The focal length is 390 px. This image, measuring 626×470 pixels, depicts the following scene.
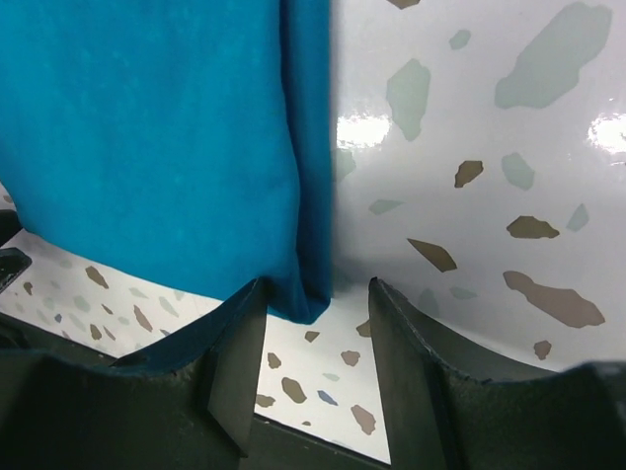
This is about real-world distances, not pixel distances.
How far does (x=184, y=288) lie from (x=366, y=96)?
13.1 centimetres

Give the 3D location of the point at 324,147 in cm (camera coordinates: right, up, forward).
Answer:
(0.4, 2.9, 12.9)

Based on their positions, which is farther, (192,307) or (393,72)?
(192,307)

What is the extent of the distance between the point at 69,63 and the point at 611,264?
0.676 ft

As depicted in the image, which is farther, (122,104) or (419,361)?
(122,104)

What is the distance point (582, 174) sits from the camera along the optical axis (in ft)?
0.329

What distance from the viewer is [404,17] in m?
0.103

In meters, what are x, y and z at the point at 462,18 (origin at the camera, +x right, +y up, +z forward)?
(0.038, 0.055, 0.097)

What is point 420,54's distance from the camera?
0.105 metres

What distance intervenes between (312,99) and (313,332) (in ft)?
0.345

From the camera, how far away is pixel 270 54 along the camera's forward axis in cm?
11.5

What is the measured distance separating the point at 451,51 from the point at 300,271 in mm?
91

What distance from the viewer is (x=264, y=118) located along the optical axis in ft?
0.416

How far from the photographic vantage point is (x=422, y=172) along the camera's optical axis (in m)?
0.121

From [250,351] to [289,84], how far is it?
0.081 metres

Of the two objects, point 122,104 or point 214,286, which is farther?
point 214,286

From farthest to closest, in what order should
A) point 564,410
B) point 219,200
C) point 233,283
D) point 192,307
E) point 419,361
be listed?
point 192,307
point 233,283
point 219,200
point 419,361
point 564,410

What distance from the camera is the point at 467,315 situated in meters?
0.137

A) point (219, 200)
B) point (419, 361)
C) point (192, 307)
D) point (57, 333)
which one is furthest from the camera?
point (57, 333)

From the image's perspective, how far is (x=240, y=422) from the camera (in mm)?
100

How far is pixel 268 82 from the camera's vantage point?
12.0 cm

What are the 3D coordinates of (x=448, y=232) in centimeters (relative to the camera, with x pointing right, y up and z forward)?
(4.4, 0.1, 12.6)

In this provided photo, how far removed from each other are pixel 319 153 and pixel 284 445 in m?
0.193
